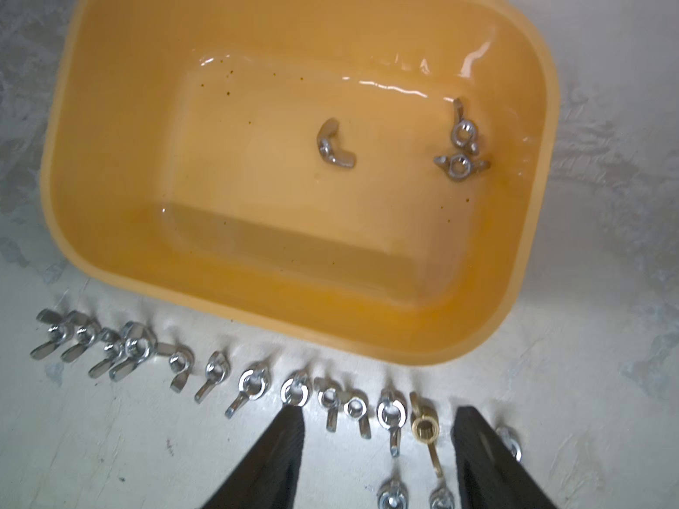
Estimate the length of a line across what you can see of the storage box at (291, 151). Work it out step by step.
Real size ≈ 24.9 cm
Edge pixels: (52, 106), (542, 200)
Apparent size = √((542 - 52)² + (200 - 106)²) = 499 px
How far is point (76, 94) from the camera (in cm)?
15.7
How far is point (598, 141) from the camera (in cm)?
19.3
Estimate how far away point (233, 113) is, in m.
0.21
